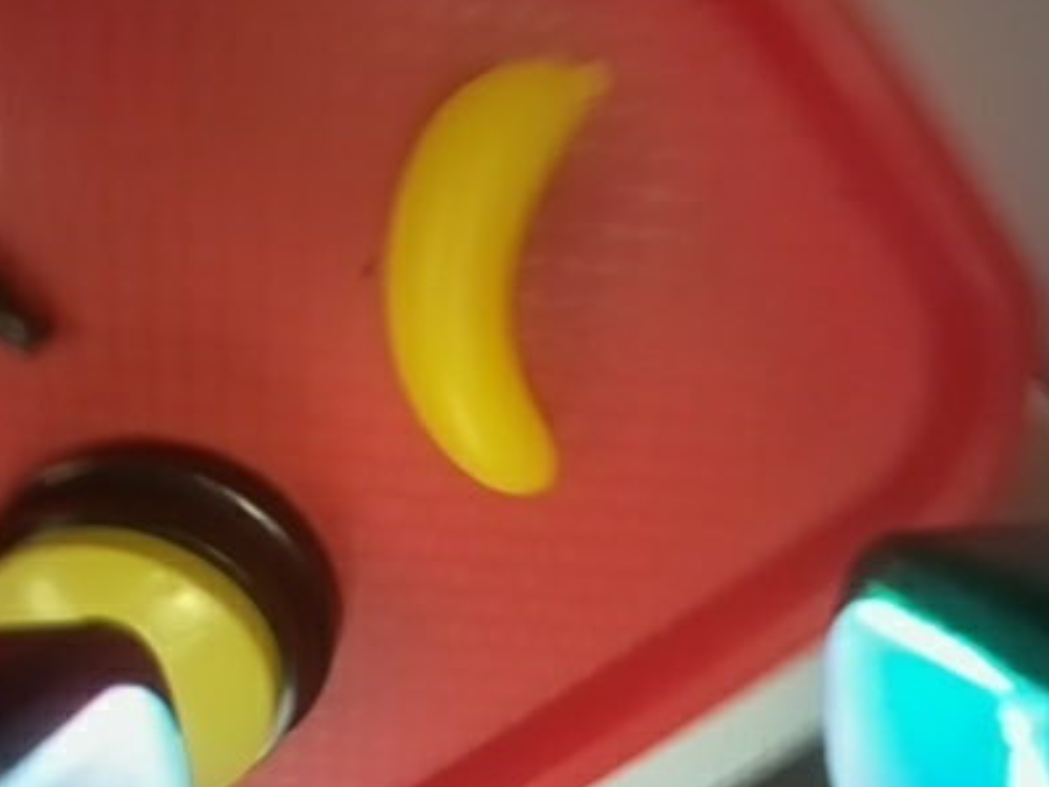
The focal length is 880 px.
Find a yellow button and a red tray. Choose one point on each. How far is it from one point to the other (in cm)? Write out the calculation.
Yellow button: at (133, 581), depth ≈ 16.7 cm
Red tray: at (157, 64), depth ≈ 17.1 cm
Gap in the image plane ≈ 10.1 cm
Depth gap = 17.1 - 16.7 = 0.4 cm
Straight-line distance = √(gap in the image plane² + depth gap²) = √(10.1² + 0.4²) = 10.1 cm
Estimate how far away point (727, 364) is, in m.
0.190
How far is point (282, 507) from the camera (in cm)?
19.3
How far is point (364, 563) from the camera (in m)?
0.202
